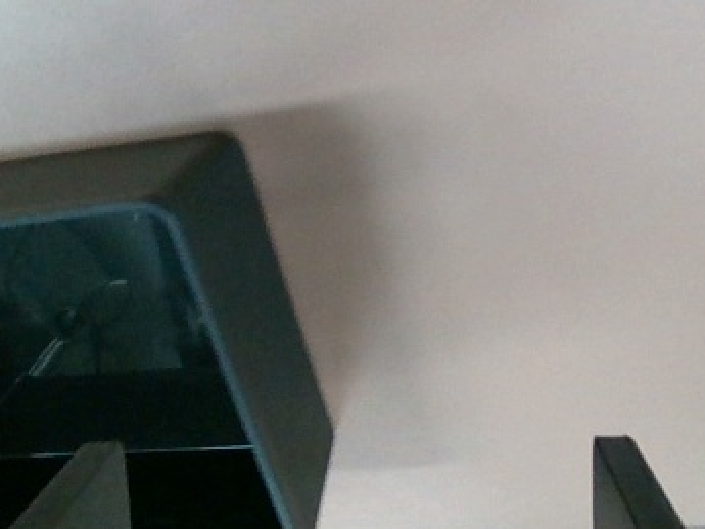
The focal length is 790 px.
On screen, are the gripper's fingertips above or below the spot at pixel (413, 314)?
Below.
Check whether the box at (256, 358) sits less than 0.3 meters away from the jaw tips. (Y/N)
Y.
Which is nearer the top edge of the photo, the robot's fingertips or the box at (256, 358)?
The box at (256, 358).
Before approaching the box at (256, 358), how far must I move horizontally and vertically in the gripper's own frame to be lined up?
Left: 0.061 meters and down: 0.054 meters.
